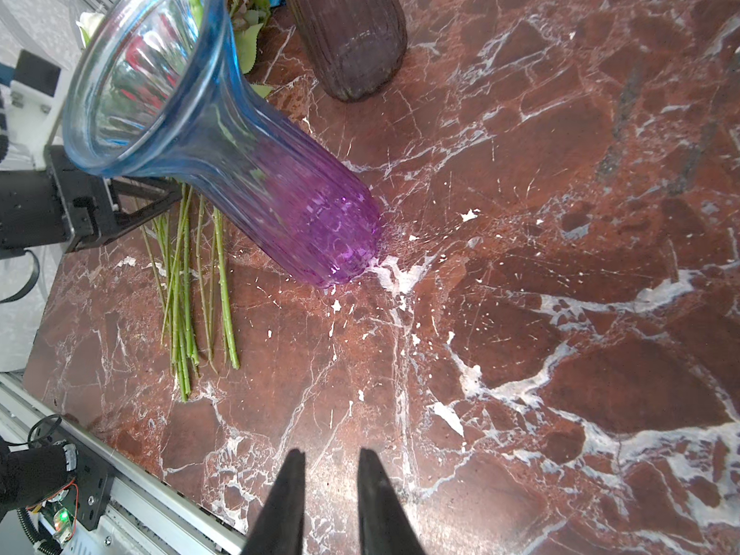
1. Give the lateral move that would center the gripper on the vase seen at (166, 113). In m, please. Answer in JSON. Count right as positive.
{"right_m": -0.06}
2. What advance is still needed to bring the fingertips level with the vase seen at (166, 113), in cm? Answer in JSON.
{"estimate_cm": 7}
